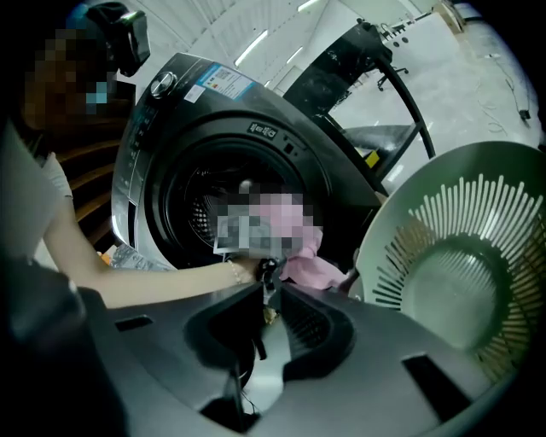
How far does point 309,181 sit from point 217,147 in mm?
214

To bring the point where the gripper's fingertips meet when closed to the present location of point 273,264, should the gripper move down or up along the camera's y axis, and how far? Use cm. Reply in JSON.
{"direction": "down", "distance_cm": 2.6}

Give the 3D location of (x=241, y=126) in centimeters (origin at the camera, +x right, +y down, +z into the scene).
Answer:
(-6.8, -18.6, 21.9)

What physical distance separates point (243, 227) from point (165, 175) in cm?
23.5

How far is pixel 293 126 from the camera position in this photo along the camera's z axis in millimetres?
229

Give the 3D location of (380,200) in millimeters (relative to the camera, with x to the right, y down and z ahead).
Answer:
(457, -85, 460)

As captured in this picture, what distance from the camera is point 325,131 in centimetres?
37.5

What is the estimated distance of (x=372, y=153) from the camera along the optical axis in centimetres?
48.3

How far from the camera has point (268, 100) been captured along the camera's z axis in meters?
0.201

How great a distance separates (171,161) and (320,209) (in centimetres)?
37.2

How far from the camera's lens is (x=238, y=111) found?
0.198 m

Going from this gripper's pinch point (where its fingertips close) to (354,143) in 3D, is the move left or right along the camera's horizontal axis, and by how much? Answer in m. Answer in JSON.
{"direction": "right", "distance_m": 0.548}

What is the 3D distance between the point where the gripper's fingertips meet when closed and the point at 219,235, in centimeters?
13.0

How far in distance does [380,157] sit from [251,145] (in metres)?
0.637

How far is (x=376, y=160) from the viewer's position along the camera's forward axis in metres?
0.493

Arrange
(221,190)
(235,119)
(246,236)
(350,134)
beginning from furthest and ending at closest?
(350,134), (221,190), (235,119), (246,236)

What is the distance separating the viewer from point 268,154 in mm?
253

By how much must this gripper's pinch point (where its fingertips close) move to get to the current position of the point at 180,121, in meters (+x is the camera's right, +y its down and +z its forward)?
(-0.183, -0.250, 0.079)

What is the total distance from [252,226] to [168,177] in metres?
0.240

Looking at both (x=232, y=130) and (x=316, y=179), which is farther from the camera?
(x=316, y=179)

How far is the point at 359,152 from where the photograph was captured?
56.6 centimetres

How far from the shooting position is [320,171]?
278 mm

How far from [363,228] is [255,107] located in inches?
17.41

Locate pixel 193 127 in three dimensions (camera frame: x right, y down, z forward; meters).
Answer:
(-0.165, -0.186, 0.200)

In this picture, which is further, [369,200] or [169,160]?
[369,200]

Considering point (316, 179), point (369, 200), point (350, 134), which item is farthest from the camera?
point (350, 134)

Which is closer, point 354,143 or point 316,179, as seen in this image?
point 316,179
